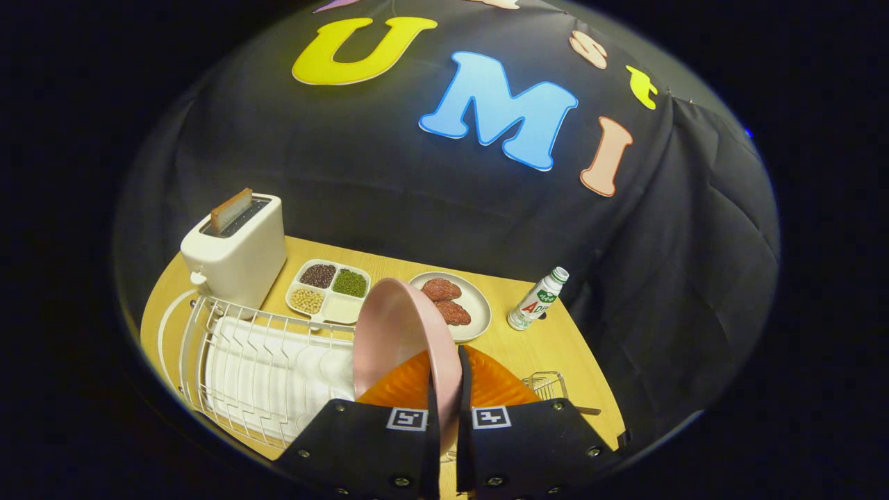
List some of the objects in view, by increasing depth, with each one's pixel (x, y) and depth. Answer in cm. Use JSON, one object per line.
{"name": "white divided plate", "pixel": [337, 307], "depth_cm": 37.3}
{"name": "white bottle", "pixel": [546, 292], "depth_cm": 44.0}
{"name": "blue letter M", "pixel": [540, 131], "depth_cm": 44.4}
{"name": "raw meat patty", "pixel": [452, 312], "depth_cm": 46.2}
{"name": "raw meat patty", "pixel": [437, 289], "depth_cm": 50.9}
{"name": "white divided plate", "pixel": [471, 299], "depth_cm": 54.1}

